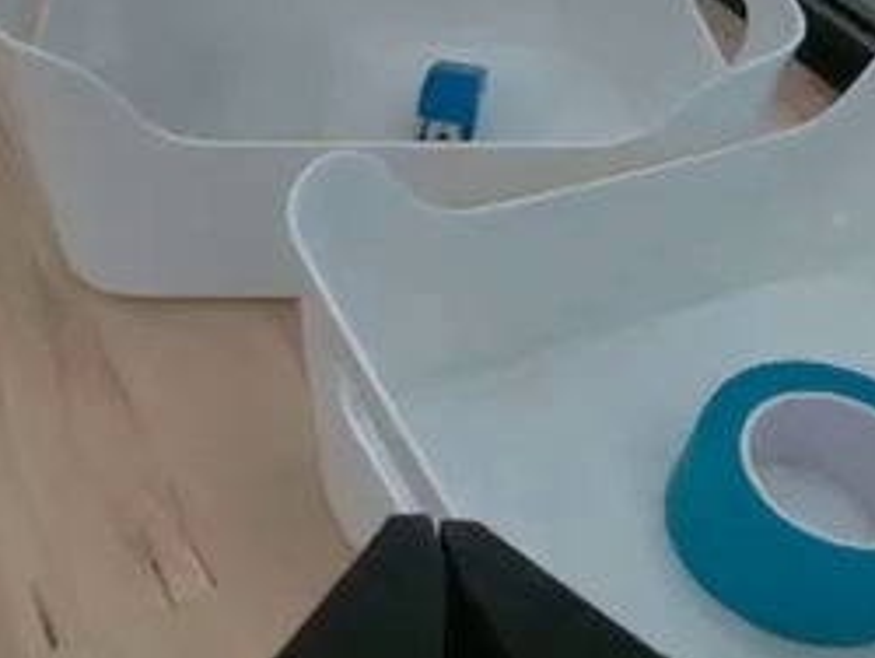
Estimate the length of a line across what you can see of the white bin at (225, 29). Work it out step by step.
Actual span ≈ 18.2 cm
Opposite edges: (4, 48), (781, 61)
Span in the image = √((781 − 4)² + (61 − 48)²) = 777 px
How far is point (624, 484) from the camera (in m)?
0.275
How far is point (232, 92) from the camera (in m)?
0.381
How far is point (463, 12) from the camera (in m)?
0.391
